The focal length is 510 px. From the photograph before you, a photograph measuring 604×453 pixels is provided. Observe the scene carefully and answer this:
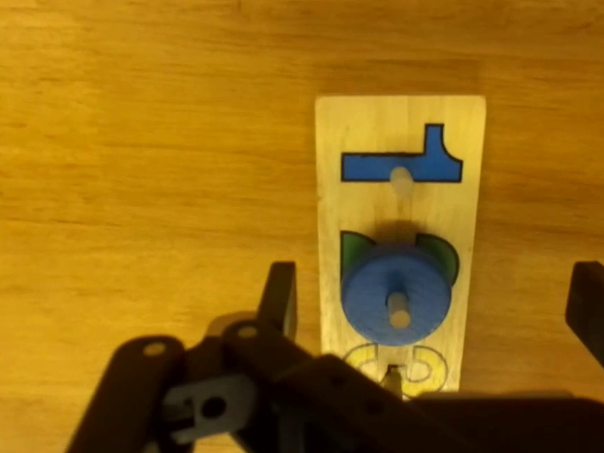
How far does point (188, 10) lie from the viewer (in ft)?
0.537

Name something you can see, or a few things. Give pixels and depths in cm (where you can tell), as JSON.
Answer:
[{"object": "blue ring", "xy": [367, 295]}, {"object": "wooden board", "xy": [334, 211], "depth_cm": 17.9}]

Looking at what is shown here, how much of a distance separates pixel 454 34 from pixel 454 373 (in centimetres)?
12.7

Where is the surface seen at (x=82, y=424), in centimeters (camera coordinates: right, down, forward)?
(-3.6, 3.3, 8.9)

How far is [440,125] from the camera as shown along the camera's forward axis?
6.39 inches

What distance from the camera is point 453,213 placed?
0.570 ft

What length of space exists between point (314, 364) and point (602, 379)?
16.4cm

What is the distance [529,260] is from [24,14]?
0.190 meters

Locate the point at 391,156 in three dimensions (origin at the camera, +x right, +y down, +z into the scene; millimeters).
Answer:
(30, -23, 168)

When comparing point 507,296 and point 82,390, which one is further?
point 82,390

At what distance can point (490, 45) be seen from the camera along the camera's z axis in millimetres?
157

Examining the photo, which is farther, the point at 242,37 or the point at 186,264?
the point at 186,264

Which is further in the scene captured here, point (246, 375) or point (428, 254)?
point (428, 254)

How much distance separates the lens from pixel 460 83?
6.40 inches

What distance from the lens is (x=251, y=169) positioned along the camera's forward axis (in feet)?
0.595

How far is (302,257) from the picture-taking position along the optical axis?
0.193 meters

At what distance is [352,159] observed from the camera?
171 millimetres

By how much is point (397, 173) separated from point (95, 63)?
0.105 meters
